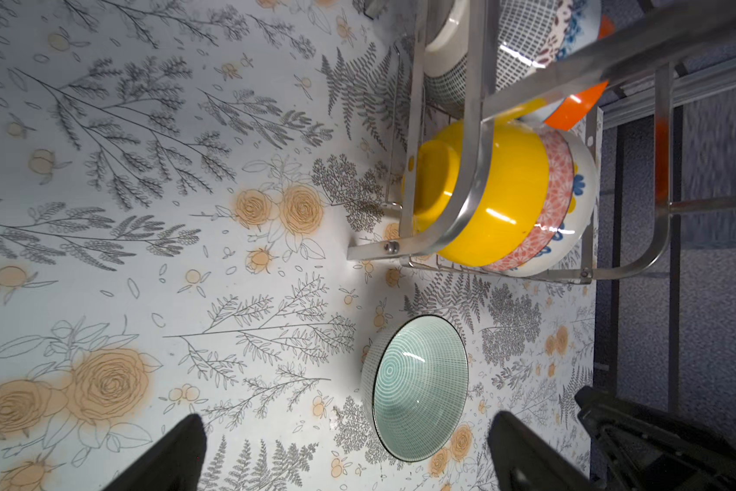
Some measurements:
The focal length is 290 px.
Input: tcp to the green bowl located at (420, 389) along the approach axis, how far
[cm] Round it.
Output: 16
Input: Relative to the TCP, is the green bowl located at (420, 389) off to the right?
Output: Yes
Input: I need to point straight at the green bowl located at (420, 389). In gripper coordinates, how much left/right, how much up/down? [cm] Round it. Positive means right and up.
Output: 8, -17
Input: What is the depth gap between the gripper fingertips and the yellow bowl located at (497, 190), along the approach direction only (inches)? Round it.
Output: 5
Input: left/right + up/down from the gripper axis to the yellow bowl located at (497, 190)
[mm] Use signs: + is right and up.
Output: 99, 39
